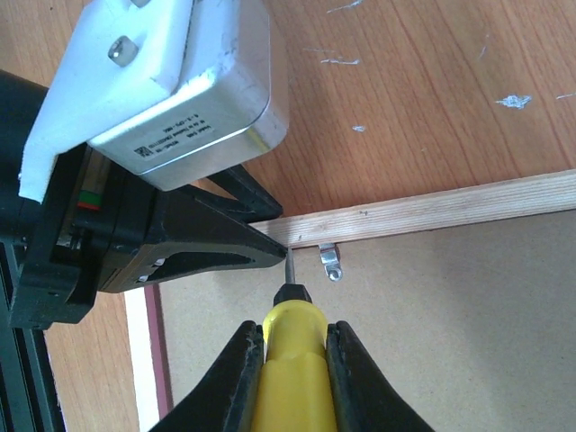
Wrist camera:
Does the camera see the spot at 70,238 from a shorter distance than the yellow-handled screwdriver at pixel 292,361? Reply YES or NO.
NO

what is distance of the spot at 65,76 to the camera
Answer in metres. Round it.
That's 0.08 m.

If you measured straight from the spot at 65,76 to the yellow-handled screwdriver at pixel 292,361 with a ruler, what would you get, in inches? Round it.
roughly 3 in

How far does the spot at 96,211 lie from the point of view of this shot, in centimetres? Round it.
Estimated at 10 cm.

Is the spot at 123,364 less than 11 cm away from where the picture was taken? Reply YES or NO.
NO

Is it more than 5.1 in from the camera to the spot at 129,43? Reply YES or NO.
NO

